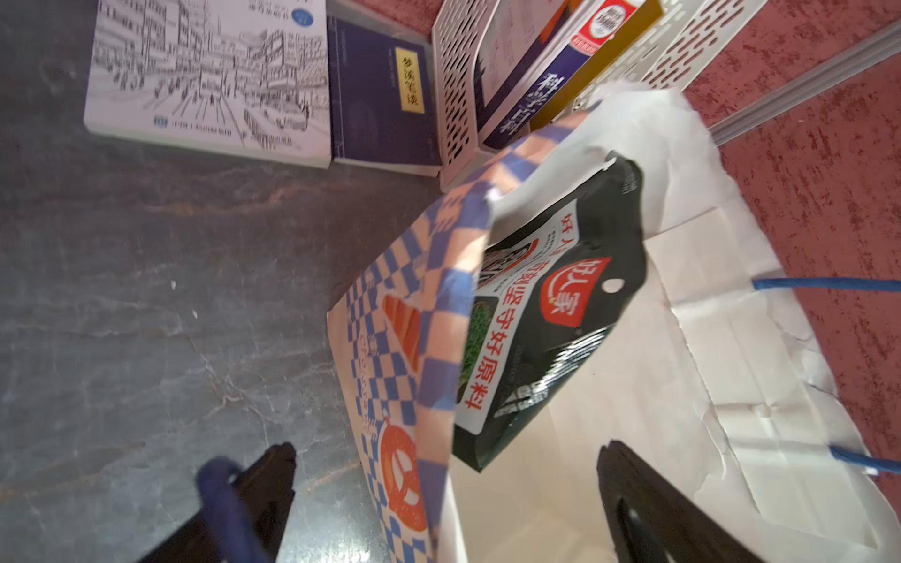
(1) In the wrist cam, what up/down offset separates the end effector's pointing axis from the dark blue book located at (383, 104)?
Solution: up: 9.2 centimetres
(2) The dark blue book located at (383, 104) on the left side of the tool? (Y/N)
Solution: Y
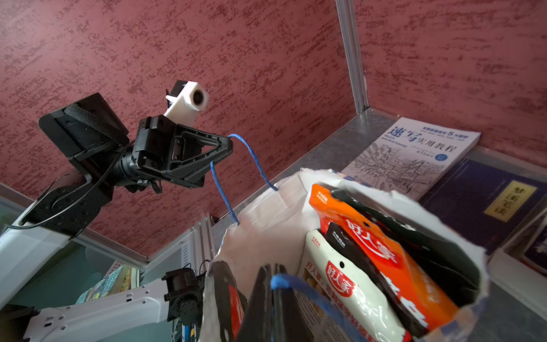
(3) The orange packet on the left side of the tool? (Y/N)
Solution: N
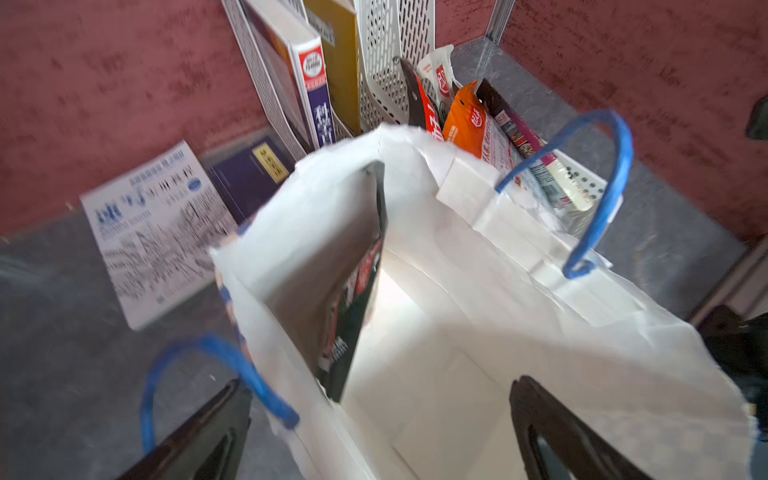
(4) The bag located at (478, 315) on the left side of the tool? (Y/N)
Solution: N
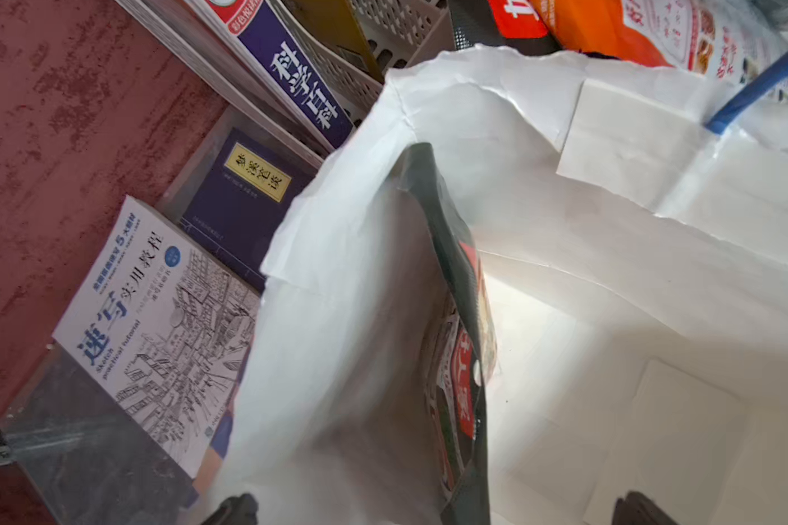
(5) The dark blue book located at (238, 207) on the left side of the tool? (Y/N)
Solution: Y
